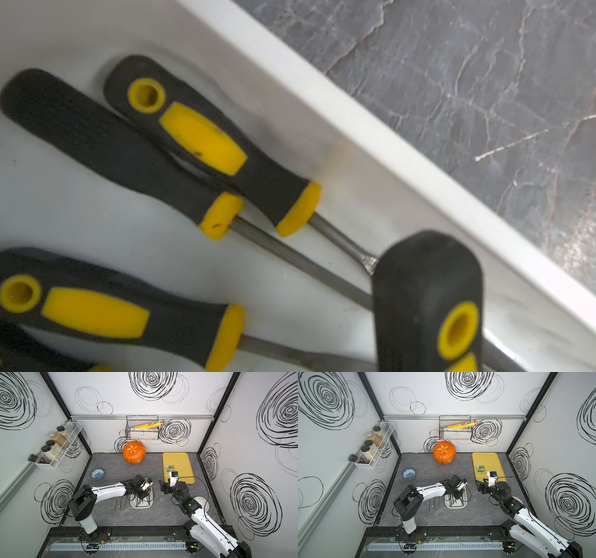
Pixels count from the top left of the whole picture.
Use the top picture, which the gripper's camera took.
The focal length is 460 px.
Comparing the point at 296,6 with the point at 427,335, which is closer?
the point at 427,335

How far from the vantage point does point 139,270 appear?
14.7 cm

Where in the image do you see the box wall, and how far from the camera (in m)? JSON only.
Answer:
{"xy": [418, 181], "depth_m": 0.081}

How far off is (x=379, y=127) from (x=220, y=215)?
2.51 inches

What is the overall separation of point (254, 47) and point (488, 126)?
3.70 inches

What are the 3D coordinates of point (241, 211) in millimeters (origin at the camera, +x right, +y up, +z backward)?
(-14, -6, -142)

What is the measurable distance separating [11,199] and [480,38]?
0.473 ft

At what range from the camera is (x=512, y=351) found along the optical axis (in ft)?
0.450

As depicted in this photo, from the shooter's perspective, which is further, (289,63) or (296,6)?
(296,6)

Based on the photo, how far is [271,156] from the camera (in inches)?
5.41

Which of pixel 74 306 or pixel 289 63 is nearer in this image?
pixel 289 63

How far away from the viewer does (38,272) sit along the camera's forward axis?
0.135 meters

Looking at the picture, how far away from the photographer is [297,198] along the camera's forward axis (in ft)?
0.440

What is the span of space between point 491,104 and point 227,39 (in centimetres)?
9.8

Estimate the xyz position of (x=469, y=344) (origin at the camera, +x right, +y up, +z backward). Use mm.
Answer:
(26, -23, -67)

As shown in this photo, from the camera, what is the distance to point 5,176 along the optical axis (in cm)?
14.9

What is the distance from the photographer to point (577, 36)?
14.3 centimetres

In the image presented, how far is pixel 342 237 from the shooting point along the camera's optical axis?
0.461 feet
